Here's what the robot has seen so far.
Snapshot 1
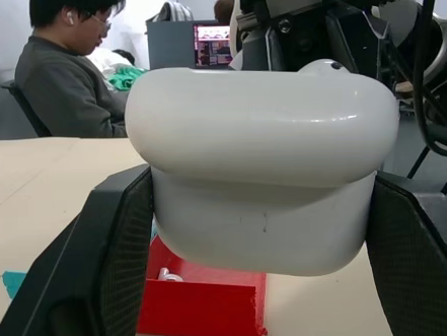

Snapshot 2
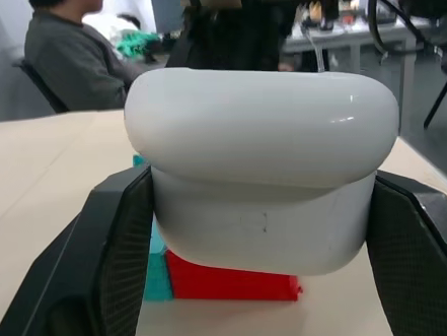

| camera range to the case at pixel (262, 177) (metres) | 0.08 |
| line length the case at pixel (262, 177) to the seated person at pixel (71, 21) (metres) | 1.00 |
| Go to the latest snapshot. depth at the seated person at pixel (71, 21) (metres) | 0.94 |
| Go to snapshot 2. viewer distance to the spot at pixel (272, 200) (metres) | 0.09 |
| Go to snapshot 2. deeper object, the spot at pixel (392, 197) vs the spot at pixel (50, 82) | spot at pixel (50, 82) |
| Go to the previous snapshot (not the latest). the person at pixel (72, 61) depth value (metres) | 0.91 |
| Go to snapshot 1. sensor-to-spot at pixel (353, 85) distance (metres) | 0.08 |
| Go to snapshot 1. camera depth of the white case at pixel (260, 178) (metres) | 0.08 |
